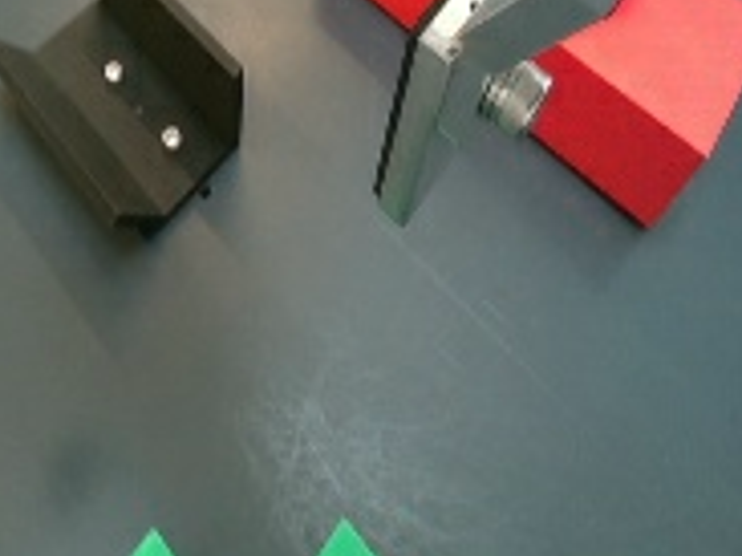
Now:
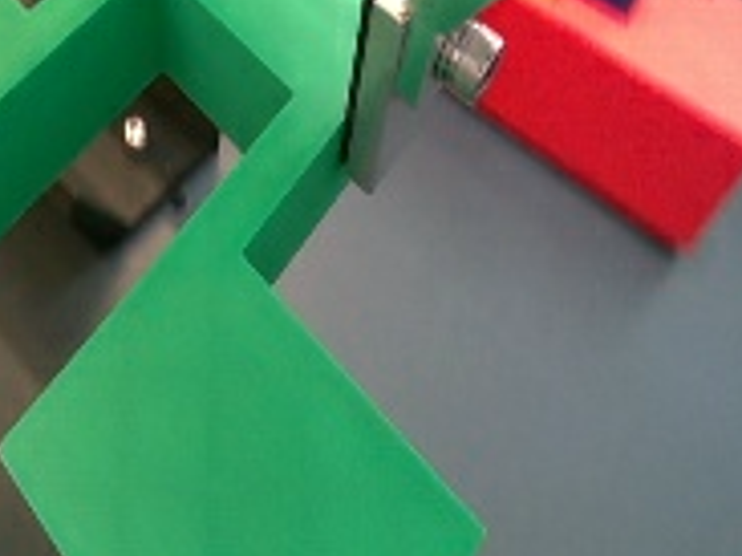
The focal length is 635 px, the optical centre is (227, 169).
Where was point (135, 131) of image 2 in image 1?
[172, 139]
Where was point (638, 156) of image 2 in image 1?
[608, 148]
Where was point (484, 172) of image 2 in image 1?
[473, 154]
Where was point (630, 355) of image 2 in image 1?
[574, 324]
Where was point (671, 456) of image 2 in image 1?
[589, 412]
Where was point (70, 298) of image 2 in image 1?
[122, 275]
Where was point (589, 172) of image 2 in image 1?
[570, 155]
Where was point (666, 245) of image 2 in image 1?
[637, 221]
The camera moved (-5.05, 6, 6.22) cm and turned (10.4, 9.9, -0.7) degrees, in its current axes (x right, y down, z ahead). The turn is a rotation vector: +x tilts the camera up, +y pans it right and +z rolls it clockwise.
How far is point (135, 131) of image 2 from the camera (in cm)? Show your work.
Match in image 1: (172, 139)
Lens distortion: small, but non-square pixels can throw off triangulation
Estimated depth ≈ 26.6 cm
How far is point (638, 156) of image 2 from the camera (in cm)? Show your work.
Match in image 1: (608, 148)
Lens distortion: small
Without the rotation = (608, 148) rotated by (-10.4, -9.9, 0.7) degrees = (474, 265)
Parallax in x = 474 − 638 = -164 px
Pixels from centre = 474 − 227 = 247 px
Depth = (focal length × move right − pixels from centre × move ahead) / parallax = (635 × (-5.05) − 247 × 6.22) / (-164) = (-3206.75 − 1536.34) / (-164) = -4743.09 / (-164) = 28.9 cm
